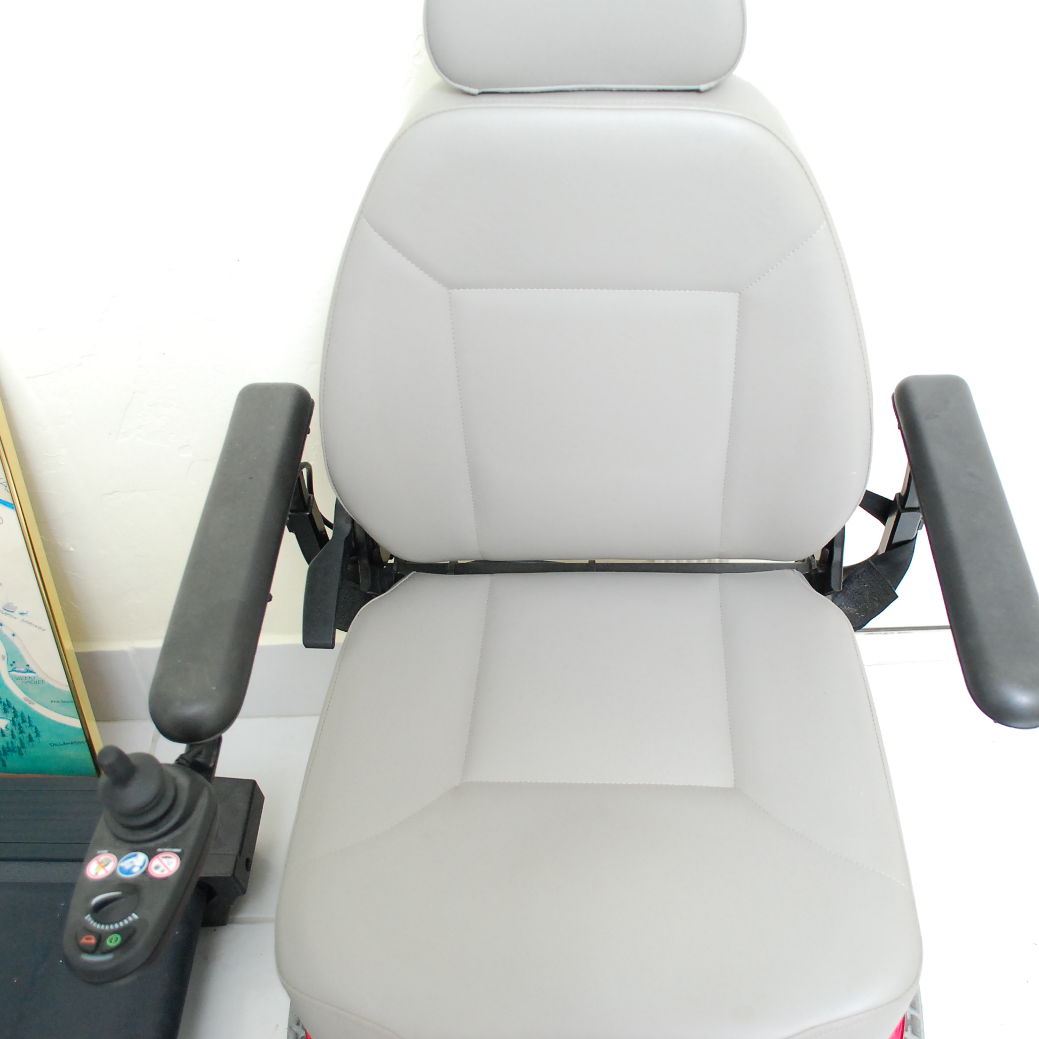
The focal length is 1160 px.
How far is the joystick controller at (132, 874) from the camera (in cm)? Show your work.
Endpoints: (146, 753), (103, 983)
Actual span ≈ 14.5 cm
Apparent span = √((146 - 103)² + (983 - 753)²) = 234 px
Depth = focal length · actual span / apparent span = 1160 · 14.5 / 234 = 71.9 cm
